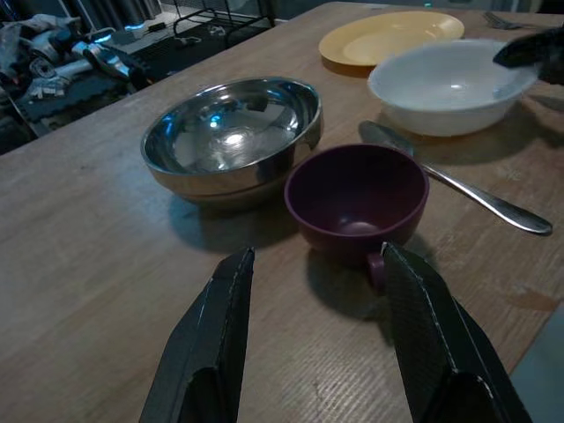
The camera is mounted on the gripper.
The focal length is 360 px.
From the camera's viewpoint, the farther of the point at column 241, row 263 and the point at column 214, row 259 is the point at column 214, row 259.
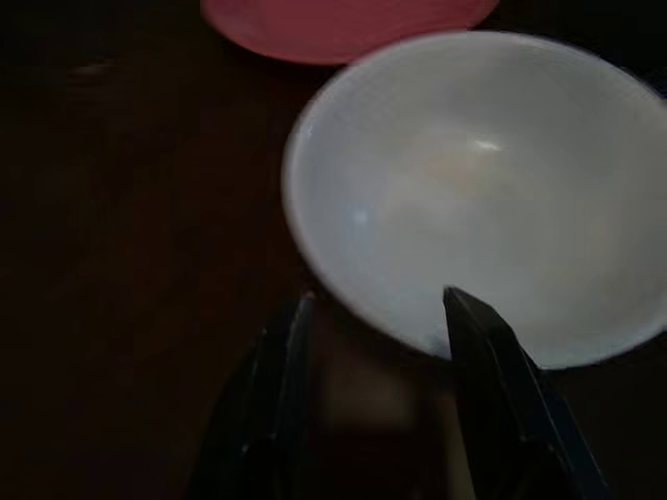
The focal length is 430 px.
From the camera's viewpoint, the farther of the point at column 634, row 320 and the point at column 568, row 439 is the point at column 634, row 320.
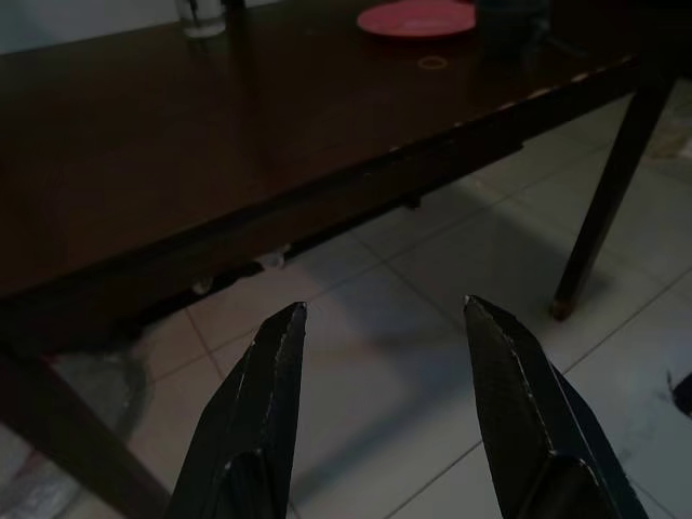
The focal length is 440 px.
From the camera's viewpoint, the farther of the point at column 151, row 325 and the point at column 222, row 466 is the point at column 151, row 325.
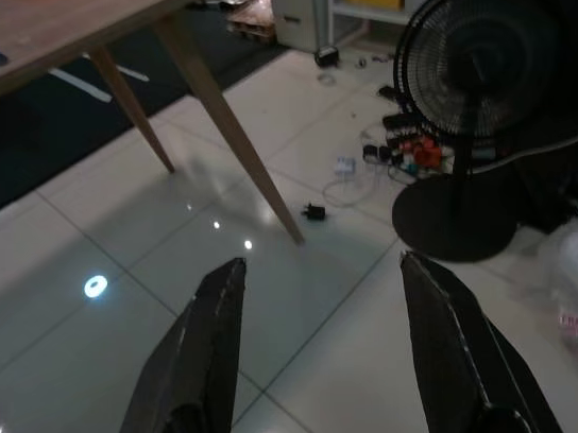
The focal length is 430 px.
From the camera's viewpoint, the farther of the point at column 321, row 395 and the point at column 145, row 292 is the point at column 145, row 292.
